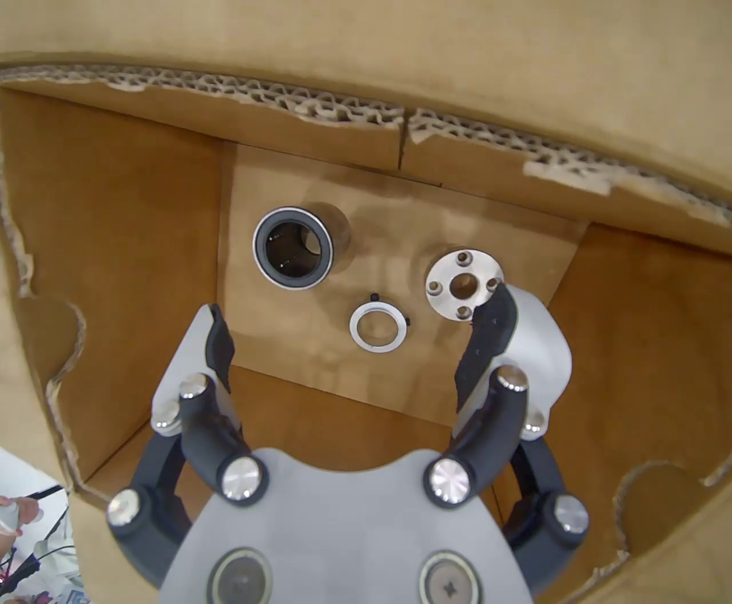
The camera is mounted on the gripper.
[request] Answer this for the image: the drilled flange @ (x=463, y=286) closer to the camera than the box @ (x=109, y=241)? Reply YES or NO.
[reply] NO
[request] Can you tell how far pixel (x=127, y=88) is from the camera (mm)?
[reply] Maybe 74 millimetres.
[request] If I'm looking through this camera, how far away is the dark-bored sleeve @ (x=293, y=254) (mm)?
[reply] 198 millimetres.
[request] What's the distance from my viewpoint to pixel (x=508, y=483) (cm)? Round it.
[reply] It's 20 centimetres away.
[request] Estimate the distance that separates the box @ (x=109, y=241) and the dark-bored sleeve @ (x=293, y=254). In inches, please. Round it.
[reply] I get 4 inches.
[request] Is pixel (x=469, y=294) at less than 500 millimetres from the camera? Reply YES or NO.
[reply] YES
